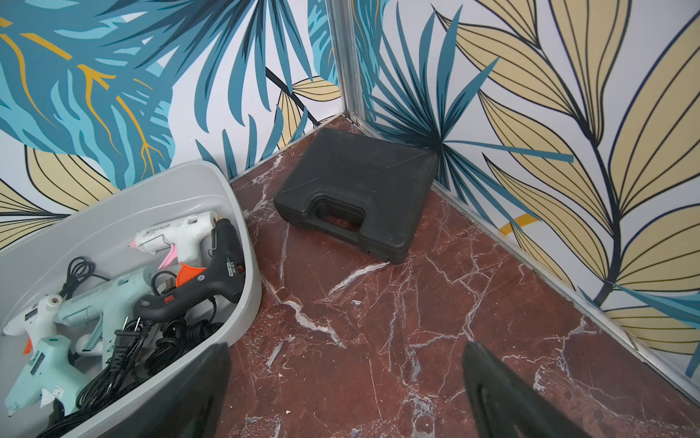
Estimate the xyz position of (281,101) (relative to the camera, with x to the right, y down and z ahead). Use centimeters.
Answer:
(-13.5, -23.0, 53.3)

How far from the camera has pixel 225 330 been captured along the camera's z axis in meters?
0.284

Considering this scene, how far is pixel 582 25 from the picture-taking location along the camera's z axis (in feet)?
0.701

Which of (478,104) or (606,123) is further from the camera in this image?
(478,104)

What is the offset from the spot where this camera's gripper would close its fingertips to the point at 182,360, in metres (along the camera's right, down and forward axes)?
(-0.180, 0.100, 0.178)

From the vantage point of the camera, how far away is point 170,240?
0.434 metres

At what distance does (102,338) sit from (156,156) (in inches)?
11.40

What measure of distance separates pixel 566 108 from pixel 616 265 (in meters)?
0.198

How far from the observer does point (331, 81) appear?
0.573 meters

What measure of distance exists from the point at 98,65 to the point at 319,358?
496 millimetres

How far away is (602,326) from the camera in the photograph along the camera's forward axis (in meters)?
0.309

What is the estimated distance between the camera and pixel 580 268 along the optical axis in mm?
349

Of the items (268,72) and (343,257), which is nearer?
(343,257)

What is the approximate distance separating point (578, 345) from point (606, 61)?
0.964 ft

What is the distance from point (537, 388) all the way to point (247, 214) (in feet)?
1.647

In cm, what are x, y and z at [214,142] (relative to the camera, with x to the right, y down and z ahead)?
(-26.5, -14.0, 50.3)

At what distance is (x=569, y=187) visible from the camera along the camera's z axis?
0.298 m

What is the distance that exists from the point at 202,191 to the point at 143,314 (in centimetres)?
23.3

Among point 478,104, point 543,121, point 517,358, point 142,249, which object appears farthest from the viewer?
point 142,249

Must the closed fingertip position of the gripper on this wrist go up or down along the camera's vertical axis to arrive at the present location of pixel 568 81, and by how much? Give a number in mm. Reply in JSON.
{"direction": "up", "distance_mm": 174}

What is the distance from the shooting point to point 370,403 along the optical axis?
30.5 cm

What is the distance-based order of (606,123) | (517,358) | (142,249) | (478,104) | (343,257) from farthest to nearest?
(142,249), (343,257), (478,104), (517,358), (606,123)

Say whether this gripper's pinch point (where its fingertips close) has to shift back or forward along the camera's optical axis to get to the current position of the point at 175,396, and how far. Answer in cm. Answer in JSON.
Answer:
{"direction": "back", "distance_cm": 2.7}

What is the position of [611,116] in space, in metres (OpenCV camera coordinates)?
(0.252, -0.086, 0.231)

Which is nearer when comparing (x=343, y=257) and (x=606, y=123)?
(x=606, y=123)

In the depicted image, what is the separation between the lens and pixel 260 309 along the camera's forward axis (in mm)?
385

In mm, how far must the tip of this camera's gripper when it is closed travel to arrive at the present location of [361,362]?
269
